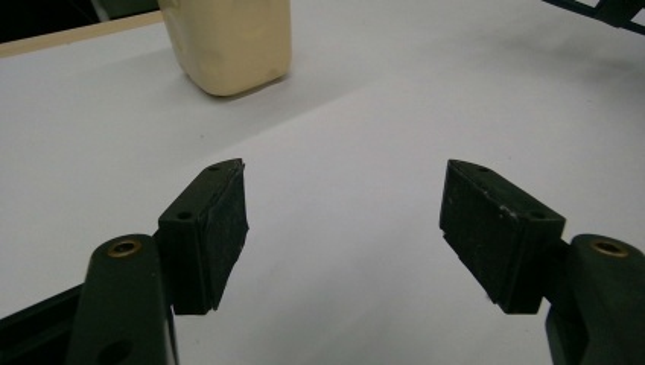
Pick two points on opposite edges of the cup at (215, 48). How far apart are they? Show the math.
True span ~ 9.3 cm
Opposite edges: (174, 48), (291, 48)
Span in pixels = 291 - 174 = 117 px
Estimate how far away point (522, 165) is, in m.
0.218
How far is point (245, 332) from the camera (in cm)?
14.2
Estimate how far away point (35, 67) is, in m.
0.303
